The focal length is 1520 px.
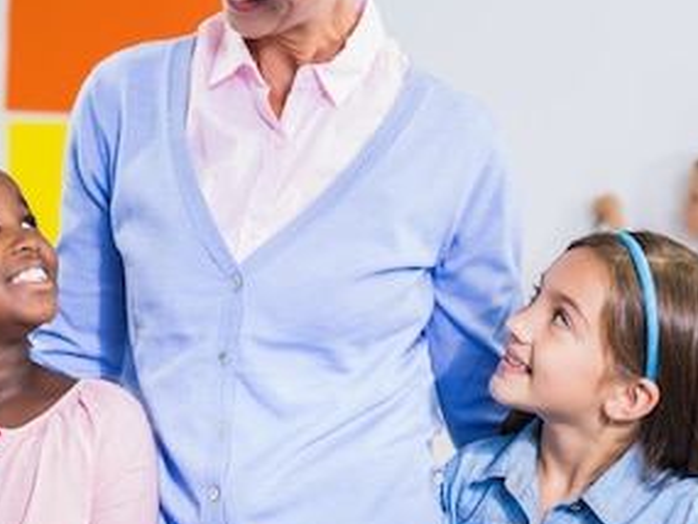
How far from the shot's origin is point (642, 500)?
155 centimetres

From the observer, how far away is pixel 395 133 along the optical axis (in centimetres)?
148

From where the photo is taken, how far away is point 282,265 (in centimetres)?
143

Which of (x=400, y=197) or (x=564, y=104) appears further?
(x=564, y=104)

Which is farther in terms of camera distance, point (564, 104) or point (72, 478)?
point (564, 104)

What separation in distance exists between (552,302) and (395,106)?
0.91 feet

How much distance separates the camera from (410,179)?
147cm

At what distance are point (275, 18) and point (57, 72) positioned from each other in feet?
8.40

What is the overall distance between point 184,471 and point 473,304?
1.12ft

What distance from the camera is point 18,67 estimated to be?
3.92 metres

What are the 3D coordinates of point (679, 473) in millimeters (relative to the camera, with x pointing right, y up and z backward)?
(334, -214, -1578)

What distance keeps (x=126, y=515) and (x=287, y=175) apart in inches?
14.2

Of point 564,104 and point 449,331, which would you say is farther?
point 564,104

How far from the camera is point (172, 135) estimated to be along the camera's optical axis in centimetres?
149

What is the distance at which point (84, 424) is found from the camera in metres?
1.47

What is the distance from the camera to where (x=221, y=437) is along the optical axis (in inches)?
55.6

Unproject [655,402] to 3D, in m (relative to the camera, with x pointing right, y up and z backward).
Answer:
(0.31, -0.14, -1.57)

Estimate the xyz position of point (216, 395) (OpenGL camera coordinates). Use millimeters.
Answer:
(-124, -124, -1416)

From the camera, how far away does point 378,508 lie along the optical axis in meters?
1.45

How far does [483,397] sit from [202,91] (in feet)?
1.48

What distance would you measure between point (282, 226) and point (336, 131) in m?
0.12
